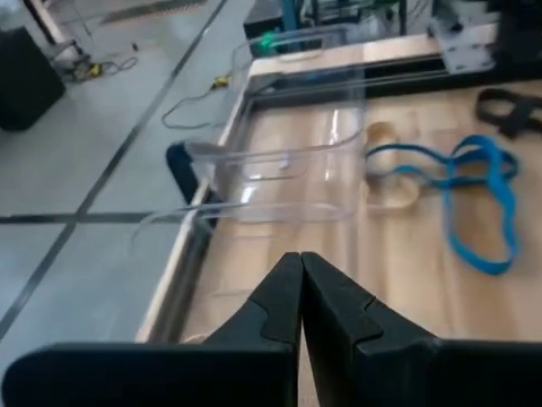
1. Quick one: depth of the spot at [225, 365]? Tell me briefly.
The spot at [225, 365] is at a depth of 3.5 cm.
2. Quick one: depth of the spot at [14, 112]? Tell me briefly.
The spot at [14, 112] is at a depth of 277.7 cm.
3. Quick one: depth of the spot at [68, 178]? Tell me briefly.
The spot at [68, 178] is at a depth of 223.5 cm.
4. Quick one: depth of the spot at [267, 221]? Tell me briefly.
The spot at [267, 221] is at a depth of 40.3 cm.
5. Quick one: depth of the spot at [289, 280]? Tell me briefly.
The spot at [289, 280] is at a depth of 8.3 cm.
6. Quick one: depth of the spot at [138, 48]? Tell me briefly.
The spot at [138, 48] is at a depth of 361.4 cm.
